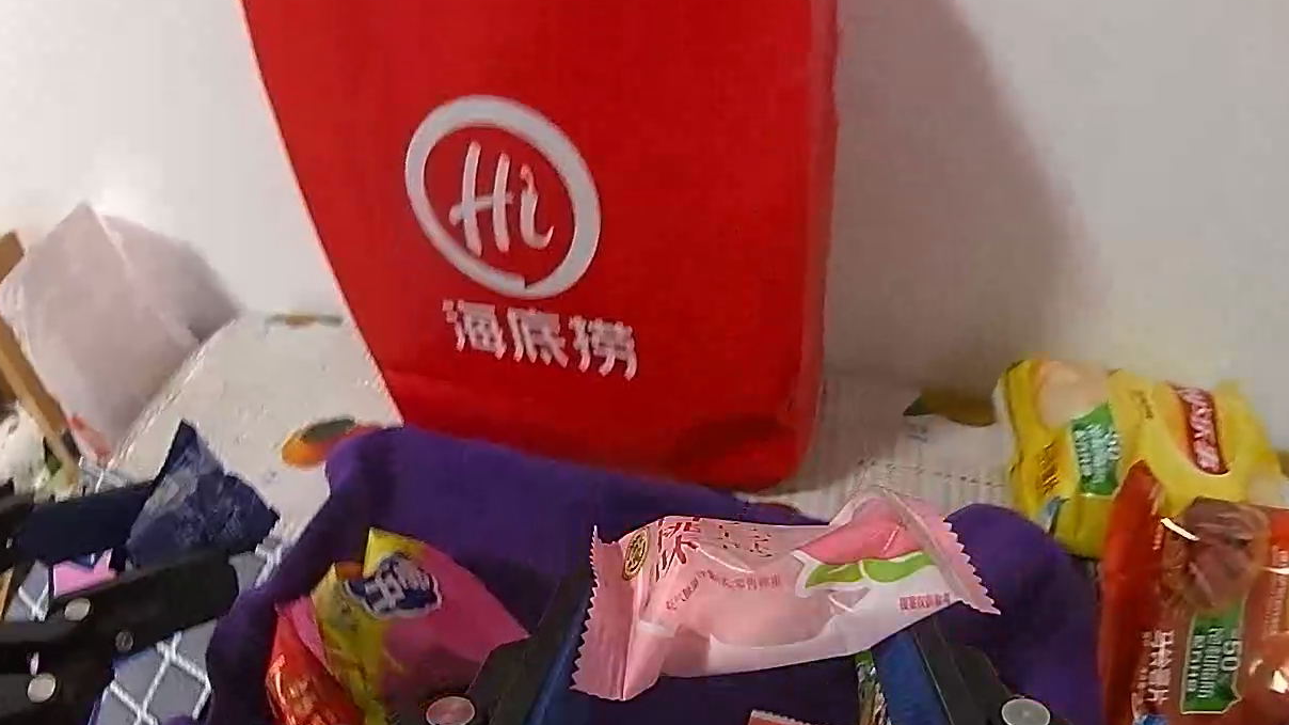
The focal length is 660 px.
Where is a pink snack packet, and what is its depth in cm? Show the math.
Location: (693, 597)
Opposite edges: (587, 619), (960, 545)
Apparent size = √((960 − 587)² + (619 − 545)²) = 380 px
True size ≈ 6.4 cm
Distance = focal length × true size / apparent size = 660 × 6.4 / 380 = 11.1 cm
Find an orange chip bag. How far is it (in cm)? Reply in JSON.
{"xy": [1244, 616], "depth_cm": 19.8}
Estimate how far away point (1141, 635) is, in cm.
20.9
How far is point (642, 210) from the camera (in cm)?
21.2
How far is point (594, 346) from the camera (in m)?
0.26
